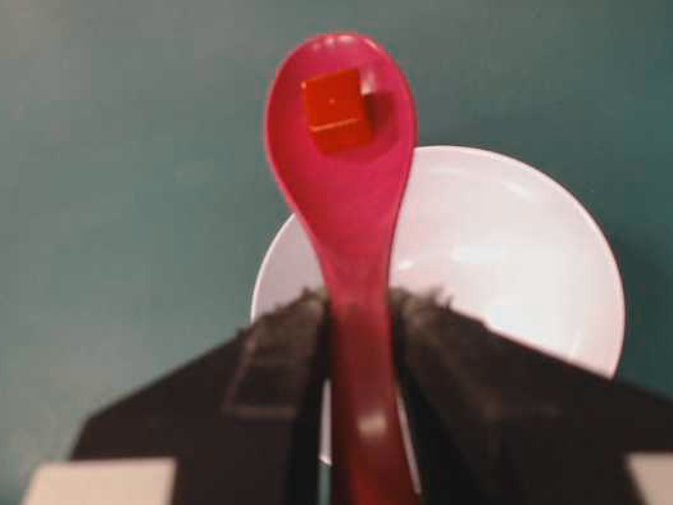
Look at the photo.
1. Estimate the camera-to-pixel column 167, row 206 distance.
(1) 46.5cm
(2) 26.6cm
1
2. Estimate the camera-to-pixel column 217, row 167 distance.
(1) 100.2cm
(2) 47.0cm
2
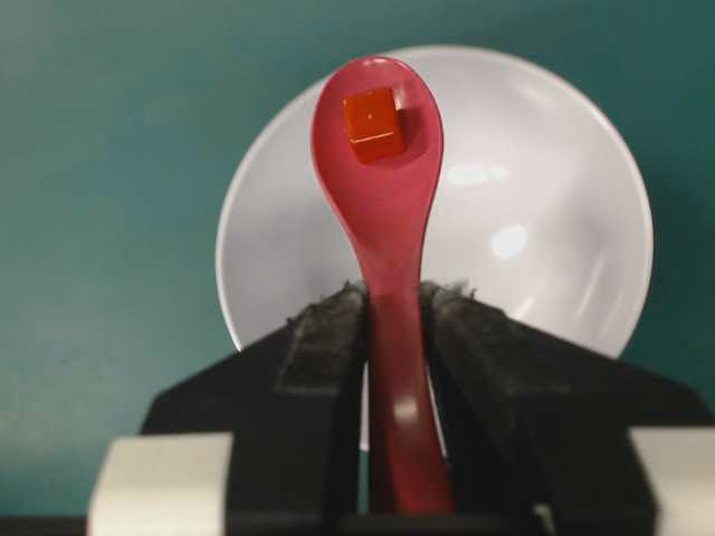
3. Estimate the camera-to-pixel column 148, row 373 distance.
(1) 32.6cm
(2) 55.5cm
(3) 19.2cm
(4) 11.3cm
1
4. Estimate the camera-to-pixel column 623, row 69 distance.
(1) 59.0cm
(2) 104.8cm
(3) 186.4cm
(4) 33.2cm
4
